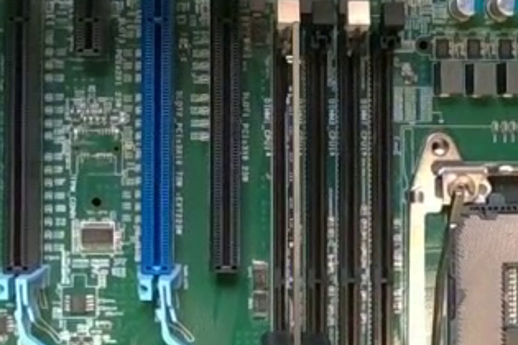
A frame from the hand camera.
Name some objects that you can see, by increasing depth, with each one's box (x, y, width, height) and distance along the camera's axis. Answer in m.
1. black expansion slot: [303, 0, 34, 334]; 0.189 m
2. black memory slot: [271, 34, 20, 296]; 0.202 m

